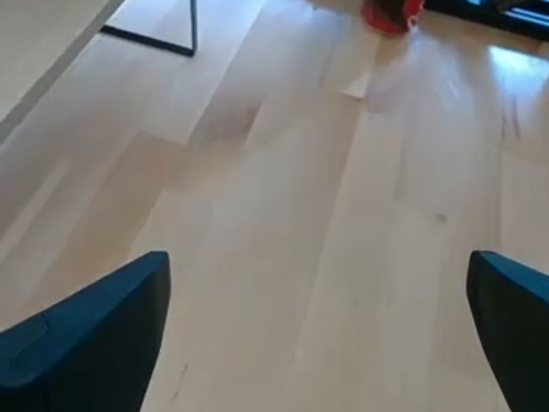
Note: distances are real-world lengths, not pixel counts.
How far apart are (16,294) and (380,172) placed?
309 mm

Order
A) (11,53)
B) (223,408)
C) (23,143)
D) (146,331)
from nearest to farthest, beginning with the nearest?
(146,331) → (11,53) → (223,408) → (23,143)

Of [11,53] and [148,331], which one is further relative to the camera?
[11,53]

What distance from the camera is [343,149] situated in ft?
1.505

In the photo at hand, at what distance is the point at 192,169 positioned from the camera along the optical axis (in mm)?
427

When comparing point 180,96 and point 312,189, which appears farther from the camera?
point 180,96

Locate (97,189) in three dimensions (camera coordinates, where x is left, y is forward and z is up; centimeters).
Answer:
(14.5, 40.5, 1.3)

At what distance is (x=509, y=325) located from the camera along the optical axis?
0.293 ft

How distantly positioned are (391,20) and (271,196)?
0.266 meters

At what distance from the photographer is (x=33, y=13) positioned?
0.300 metres

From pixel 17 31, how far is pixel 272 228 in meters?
0.226

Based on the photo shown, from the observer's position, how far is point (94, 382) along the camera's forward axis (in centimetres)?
7.4

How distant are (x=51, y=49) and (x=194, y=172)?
0.166 meters

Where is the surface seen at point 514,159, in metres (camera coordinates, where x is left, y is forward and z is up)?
(-0.229, 0.477, 0.045)

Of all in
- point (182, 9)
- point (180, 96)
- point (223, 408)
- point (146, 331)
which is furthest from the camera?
point (182, 9)

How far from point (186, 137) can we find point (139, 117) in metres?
0.051

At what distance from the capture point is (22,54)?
279 millimetres

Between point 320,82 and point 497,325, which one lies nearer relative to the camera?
point 497,325

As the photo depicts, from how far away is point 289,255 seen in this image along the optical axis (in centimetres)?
39.1

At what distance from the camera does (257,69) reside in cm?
50.7

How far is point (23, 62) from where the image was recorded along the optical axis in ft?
0.905

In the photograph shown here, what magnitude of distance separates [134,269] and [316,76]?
0.448 meters

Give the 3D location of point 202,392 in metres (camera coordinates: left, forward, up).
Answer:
(0.047, 0.327, -0.121)
